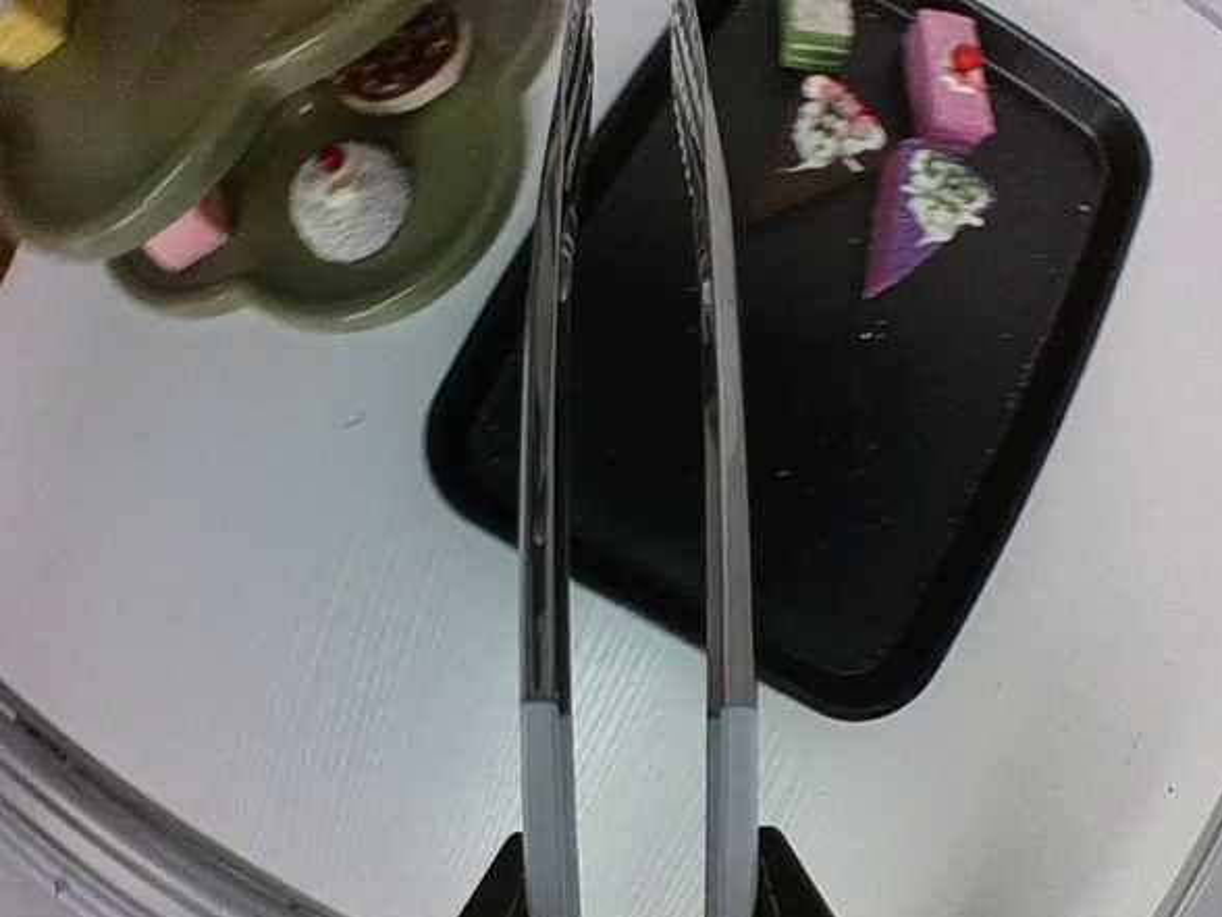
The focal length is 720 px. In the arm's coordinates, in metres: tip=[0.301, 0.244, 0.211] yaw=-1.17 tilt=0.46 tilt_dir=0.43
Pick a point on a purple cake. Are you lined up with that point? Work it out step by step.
Purple cake: pixel (930, 196)
Going straight down, the gripper lands at: (654, 629)
Gap right in the image ≈ 0.118 m
Gap up in the image ≈ 0.177 m
Image right, in the arm's axes = (cos(yaw), sin(yaw)) = (cos(-1.17), sin(-1.17)) = (0.390, -0.921)
Image up, in the arm's axes = (-sin(yaw), cos(yaw)) = (0.921, 0.390)
Move = gap right × image right + gap up × image up = 0.118 × (0.390, -0.921) + 0.177 × (0.921, 0.390) = (0.209, -0.040) m
Goal = tip + move = (0.301, 0.244) + (0.209, -0.040) = (0.510, 0.204) m
Length of the move = √(0.209² + (-0.040)²) = 0.213 m
Lined up (within 0.02 m)? 0.213 ≥ 0.02, so no
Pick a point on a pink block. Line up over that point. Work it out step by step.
Pink block: pixel (196, 233)
Going straight down, the gripper lands at: (654, 629)
Gap right in the image ≈ -0.216 m
Gap up in the image ≈ 0.184 m
Image right, in the arm's axes = (cos(yaw), sin(yaw)) = (cos(-1.17), sin(-1.17)) = (0.390, -0.921)
Image up, in the arm's axes = (-sin(yaw), cos(yaw)) = (0.921, 0.390)
Move = gap right × image right + gap up × image up = -0.216 × (0.390, -0.921) + 0.184 × (0.921, 0.390) = (0.085, 0.271) m
Goal = tip + move = (0.301, 0.244) + (0.085, 0.271) = (0.386, 0.515) m
Length of the move = √(0.085² + 0.271²) = 0.284 m
Lined up before the move (within 0.02 m)? 0.284 ≥ 0.02, so no
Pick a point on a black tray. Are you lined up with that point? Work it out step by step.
Black tray: pixel (907, 406)
Going straight down, the gripper lands at: (654, 629)
Gap right in the image ≈ 0.115 m
Gap up in the image ≈ 0.091 m
Image right, in the arm's axes = (cos(yaw), sin(yaw)) = (cos(-1.17), sin(-1.17)) = (0.390, -0.921)
Image up, in the arm's axes = (-sin(yaw), cos(yaw)) = (0.921, 0.390)
Move = gap right × image right + gap up × image up = 0.115 × (0.390, -0.921) + 0.091 × (0.921, 0.390) = (0.129, -0.070) m
Goal = tip + move = (0.301, 0.244) + (0.129, -0.070) = (0.430, 0.174) m
Length of the move = √(0.129² + (-0.070)²) = 0.147 m
Lined up (within 0.02 m)? 0.147 ≥ 0.02, so no
